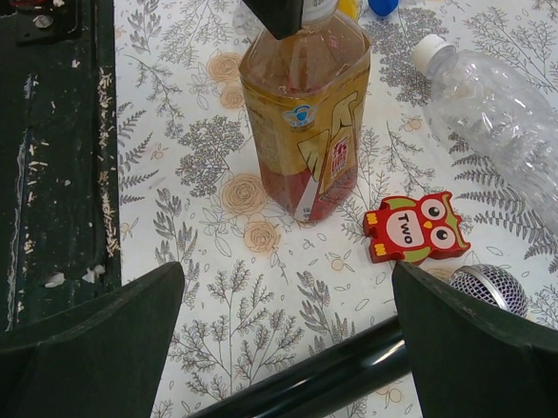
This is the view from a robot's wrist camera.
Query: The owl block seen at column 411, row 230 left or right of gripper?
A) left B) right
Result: B) right
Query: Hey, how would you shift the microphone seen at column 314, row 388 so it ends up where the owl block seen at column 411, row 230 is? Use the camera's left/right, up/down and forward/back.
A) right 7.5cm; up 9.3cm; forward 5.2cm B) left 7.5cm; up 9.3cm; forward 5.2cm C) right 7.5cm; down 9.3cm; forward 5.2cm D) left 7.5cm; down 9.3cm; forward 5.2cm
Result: A) right 7.5cm; up 9.3cm; forward 5.2cm
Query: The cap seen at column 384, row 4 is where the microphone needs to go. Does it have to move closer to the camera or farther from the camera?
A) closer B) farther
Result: B) farther
